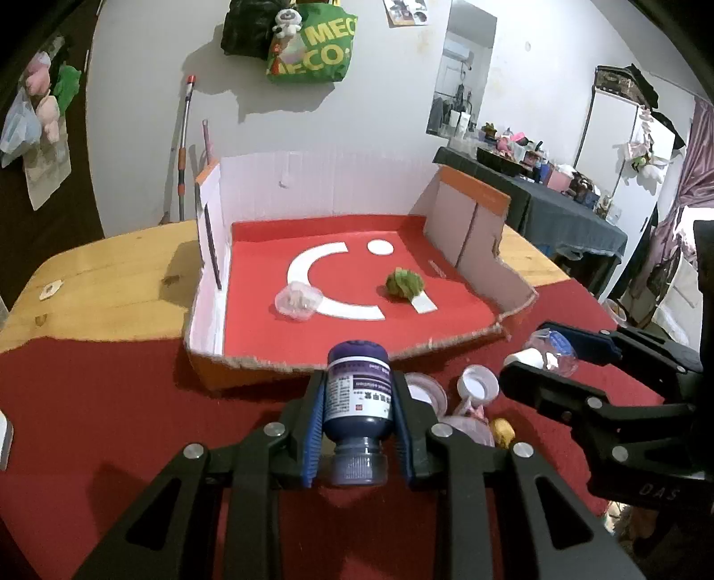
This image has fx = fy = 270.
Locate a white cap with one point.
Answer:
<477, 384>
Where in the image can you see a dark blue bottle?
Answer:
<359, 397>
